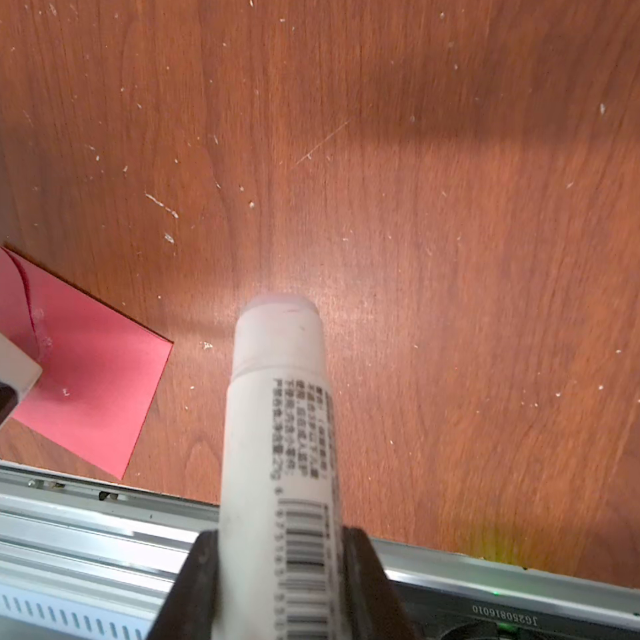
- Which way, right or left, should the robot turn its wrist to bring the red envelope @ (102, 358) to the middle of the picture?
A: right
B: left
- B
- After a horizontal flip of this frame, like a selfie preview, where would the red envelope appear: right or left?
A: right
B: left
- A
